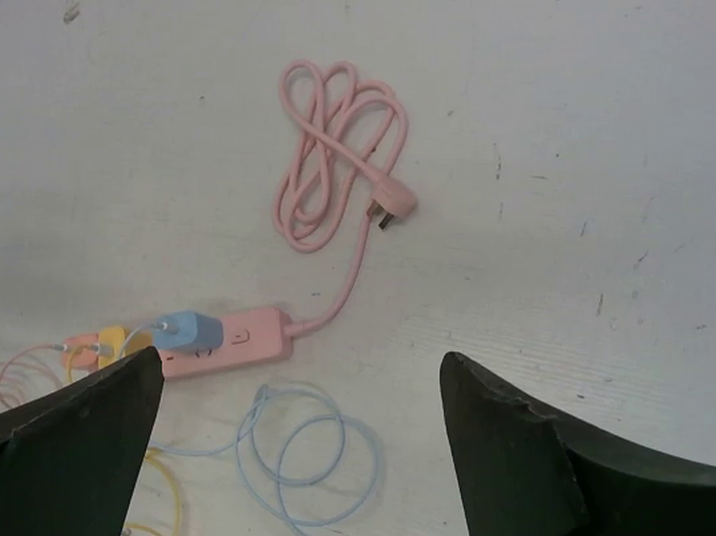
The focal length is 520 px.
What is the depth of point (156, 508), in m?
0.471
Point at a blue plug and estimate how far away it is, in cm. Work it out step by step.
Pixel: (186, 331)
Opposite edges: (153, 332), (222, 332)
Size in pixels = 222 - 153 = 69 px
Real size ~ 5.6 cm
Depth = focal length * real size / size in pixels = 520 * 5.6 / 69 = 42.2 cm
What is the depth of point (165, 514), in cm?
46.7
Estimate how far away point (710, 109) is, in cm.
38.1
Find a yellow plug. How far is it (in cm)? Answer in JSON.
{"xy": [110, 337], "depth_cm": 44.0}
